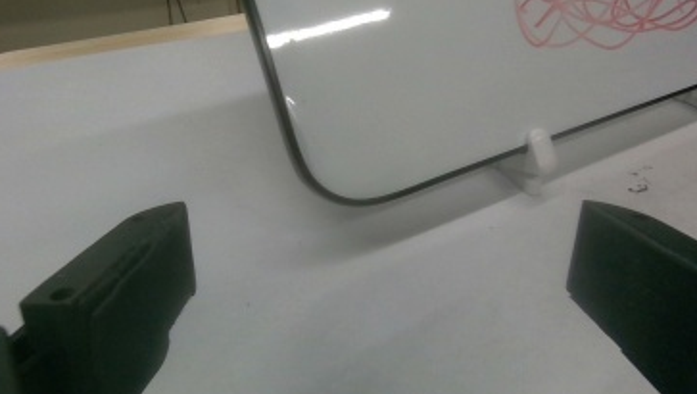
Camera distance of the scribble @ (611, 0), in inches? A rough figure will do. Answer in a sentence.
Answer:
Relative to the camera, the scribble @ (611, 0) sits at a depth of 9 in.
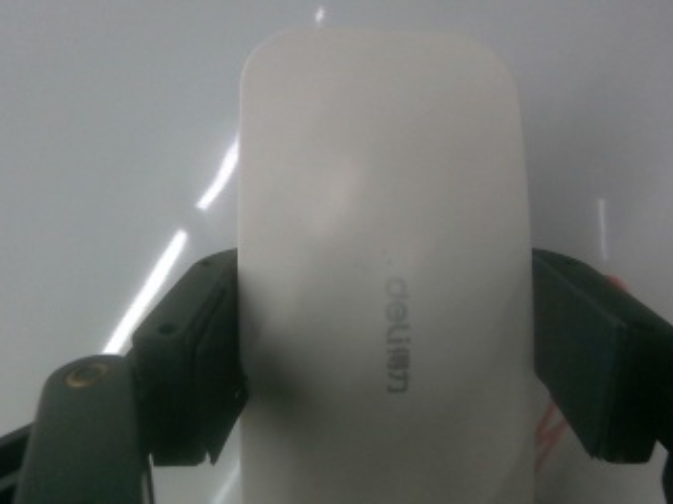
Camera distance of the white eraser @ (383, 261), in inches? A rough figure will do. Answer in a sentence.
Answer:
Relative to the camera, the white eraser @ (383, 261) sits at a depth of 3 in.
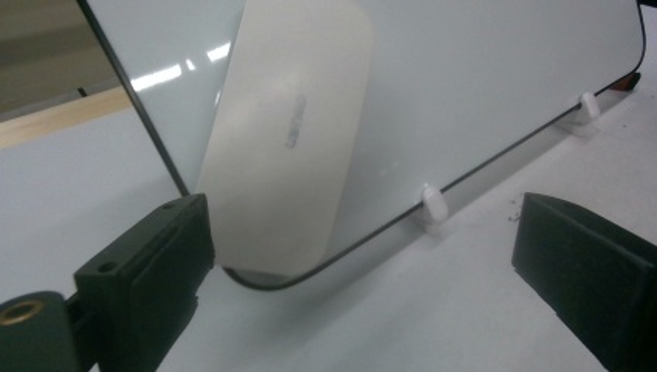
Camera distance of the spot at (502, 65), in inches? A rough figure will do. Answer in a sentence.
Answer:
Relative to the camera, the spot at (502, 65) sits at a depth of 9 in.
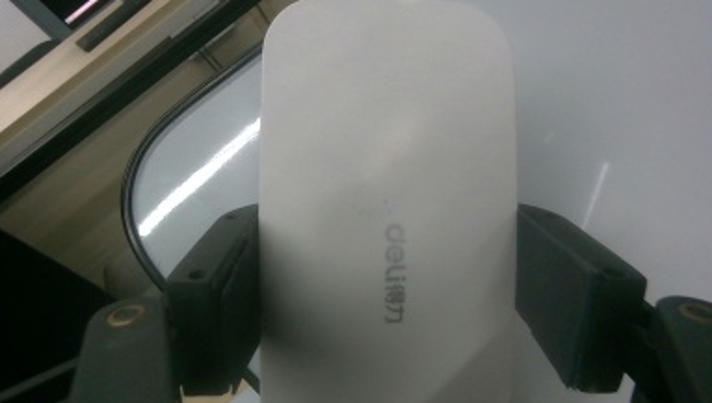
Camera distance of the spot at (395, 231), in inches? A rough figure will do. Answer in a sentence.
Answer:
Relative to the camera, the spot at (395, 231) sits at a depth of 4 in.
